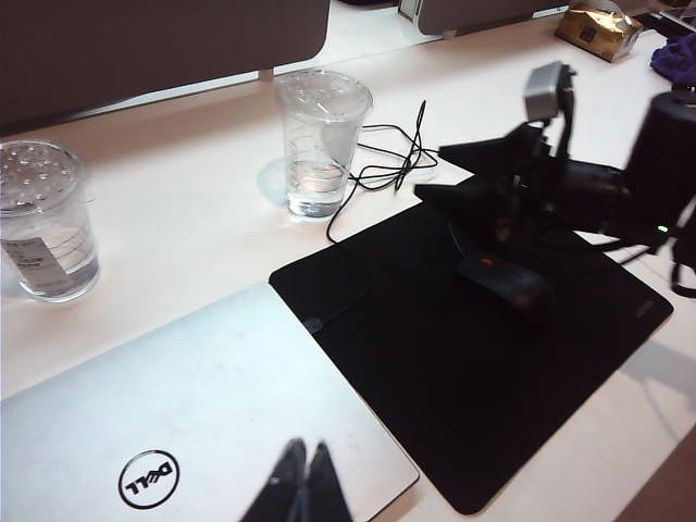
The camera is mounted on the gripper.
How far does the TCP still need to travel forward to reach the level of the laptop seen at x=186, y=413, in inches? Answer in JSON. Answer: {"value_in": 8.5}
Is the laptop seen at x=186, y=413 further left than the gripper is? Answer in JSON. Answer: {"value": true}
